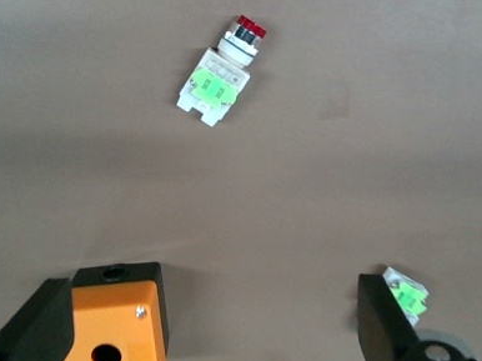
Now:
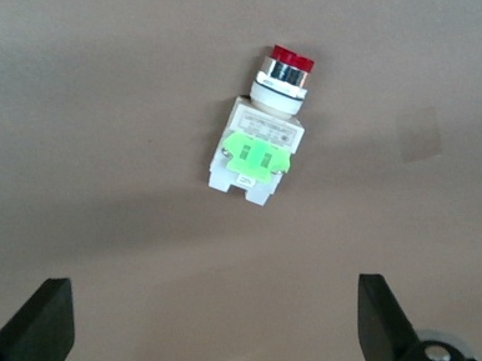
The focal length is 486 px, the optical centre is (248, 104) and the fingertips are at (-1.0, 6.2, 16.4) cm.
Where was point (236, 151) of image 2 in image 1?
[200, 83]
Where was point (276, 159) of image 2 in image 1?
[227, 93]
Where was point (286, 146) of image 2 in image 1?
[235, 86]
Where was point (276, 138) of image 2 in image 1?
[229, 78]
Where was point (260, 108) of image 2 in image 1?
[222, 55]
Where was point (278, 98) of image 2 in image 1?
[236, 51]
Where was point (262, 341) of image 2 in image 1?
[195, 233]
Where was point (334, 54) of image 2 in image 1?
[282, 30]
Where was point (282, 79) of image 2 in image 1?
[242, 38]
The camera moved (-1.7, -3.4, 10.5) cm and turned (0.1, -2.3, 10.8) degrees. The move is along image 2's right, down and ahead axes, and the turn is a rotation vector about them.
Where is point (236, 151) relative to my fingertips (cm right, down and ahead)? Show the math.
In image 1: (200, 83)
Lens distortion: small
With the camera's turn undone = (200, 83) rotated by (-0.1, 2.3, -10.8) degrees = (217, 91)
Parallax in y = 91 - 151 = -60 px
Pixels from centre = 91 - 104 = -13 px
Depth = (focal length · move down - pixels from centre · move ahead) / parallax = (486 · (-3.4) - (-13) · 10.5) / (-60) = (-1652.4 - (-136.5)) / (-60) = -1515.9 / (-60) = 25.3 cm
Right of the camera = (x - centre x) · depth / focal length = (236 - 248) · 25.3 / 486 = -0.6 cm
Down from the camera = (y - centre y) · depth / focal length = (151 - 104) · 25.3 / 486 = 2.4 cm
From the fingertips = (right, down, depth) - fingertips = (-0.6, 2.4, 25.3) - (-1.0, 6.2, 16.4) = (0.4, -3.8, 8.9) cm
Between the fingers? no
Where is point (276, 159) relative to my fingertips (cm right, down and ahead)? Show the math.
In image 1: (227, 93)
Lens distortion: small
With the camera's turn undone = (227, 93) rotated by (-0.1, 2.3, -10.8) degrees = (245, 96)
Parallax in y = 96 - 159 = -63 px
Pixels from centre = 96 - 104 = -8 px
Depth = (focal length · move down - pixels from centre · move ahead) / parallax = (486 · (-3.4) - (-8) · 10.5) / (-63) = (-1652.4 - (-84)) / (-63) = -1568.4 / (-63) = 24.9 cm
Right of the camera = (x - centre x) · depth / focal length = (276 - 248) · 24.9 / 486 = 1.4 cm
Down from the camera = (y - centre y) · depth / focal length = (159 - 104) · 24.9 / 486 = 2.8 cm
From the fingertips = (right, down, depth) - fingertips = (1.4, 2.8, 24.9) - (-1.0, 6.2, 16.4) = (2.4, -3.4, 8.5) cm
Between the fingers? no
